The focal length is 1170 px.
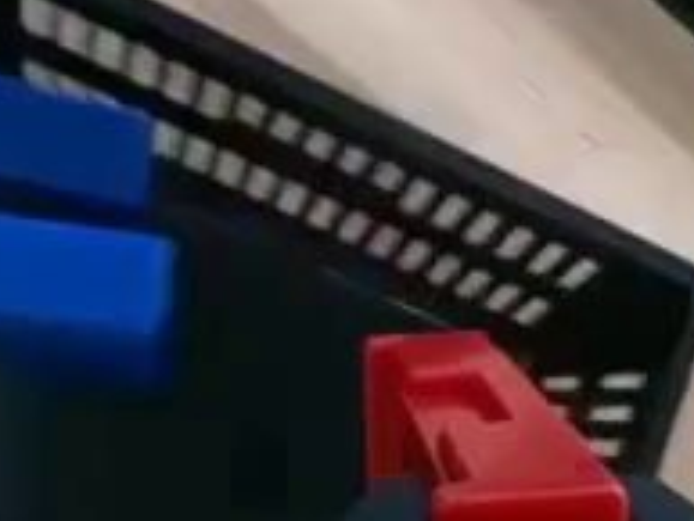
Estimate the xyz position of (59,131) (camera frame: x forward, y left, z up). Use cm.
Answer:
(19.1, 4.5, 2.0)

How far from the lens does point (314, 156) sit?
220mm

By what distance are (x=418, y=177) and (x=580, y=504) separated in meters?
0.131

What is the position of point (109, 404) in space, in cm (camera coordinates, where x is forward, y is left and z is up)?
(23.7, 4.7, -2.9)

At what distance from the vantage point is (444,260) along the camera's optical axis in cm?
23.7

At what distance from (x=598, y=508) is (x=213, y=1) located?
7.64 inches

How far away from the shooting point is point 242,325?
24.5cm

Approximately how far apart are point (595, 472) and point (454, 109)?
17.9 centimetres

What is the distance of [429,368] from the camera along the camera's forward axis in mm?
128

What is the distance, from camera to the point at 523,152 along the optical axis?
0.267m

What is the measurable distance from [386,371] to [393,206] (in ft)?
0.306

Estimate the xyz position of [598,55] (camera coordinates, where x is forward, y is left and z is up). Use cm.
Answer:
(27.4, -6.0, 4.8)

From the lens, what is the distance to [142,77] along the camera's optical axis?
21.5 centimetres

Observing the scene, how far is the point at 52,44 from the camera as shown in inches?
8.28

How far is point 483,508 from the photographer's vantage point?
8.7 cm

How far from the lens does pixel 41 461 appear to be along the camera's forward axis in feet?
0.765
